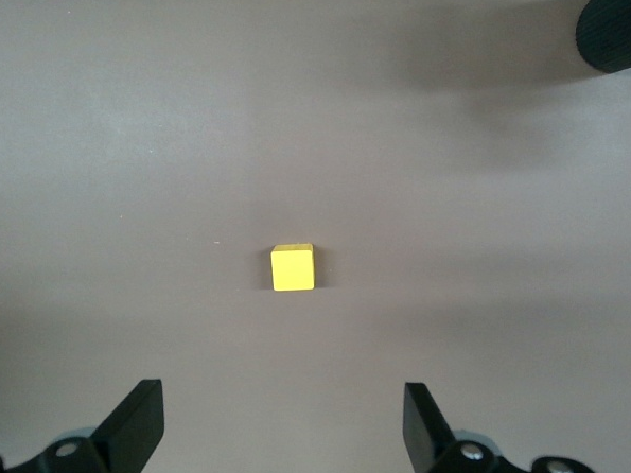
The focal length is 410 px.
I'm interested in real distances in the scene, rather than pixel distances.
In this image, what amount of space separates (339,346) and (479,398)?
0.21 meters

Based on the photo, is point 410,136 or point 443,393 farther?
point 443,393

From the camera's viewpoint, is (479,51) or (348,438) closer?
(479,51)

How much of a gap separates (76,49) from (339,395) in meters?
0.57

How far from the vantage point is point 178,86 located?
51.3 cm

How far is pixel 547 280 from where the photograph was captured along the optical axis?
1.769 ft

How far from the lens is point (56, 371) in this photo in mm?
576

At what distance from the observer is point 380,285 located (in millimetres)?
546

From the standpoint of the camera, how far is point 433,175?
52.3cm

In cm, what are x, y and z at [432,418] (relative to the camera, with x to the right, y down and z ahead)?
(3.5, 5.4, 12.0)

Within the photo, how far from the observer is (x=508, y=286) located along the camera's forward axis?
542mm

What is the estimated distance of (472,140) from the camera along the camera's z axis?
515 mm

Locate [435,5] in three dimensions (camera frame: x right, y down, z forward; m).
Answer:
(0.144, -0.277, 0.493)

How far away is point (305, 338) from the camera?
1.837 ft

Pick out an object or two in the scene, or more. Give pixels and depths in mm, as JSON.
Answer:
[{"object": "block", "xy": [293, 267], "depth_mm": 494}]

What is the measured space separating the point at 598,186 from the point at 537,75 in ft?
0.53

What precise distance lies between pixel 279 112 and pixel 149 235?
0.772 feet
